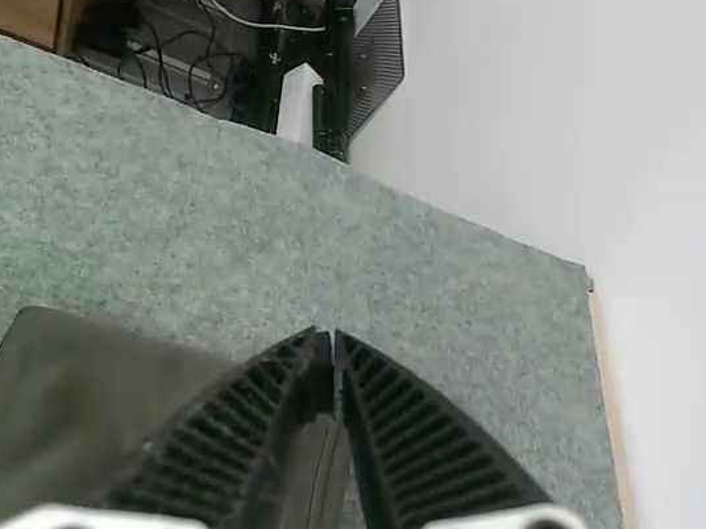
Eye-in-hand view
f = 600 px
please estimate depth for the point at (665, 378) about 0.497 m
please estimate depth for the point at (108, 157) about 0.388 m
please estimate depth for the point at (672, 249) about 0.518 m
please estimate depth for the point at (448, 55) about 0.970 m
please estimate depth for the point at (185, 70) about 1.370 m
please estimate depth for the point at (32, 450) about 0.264 m
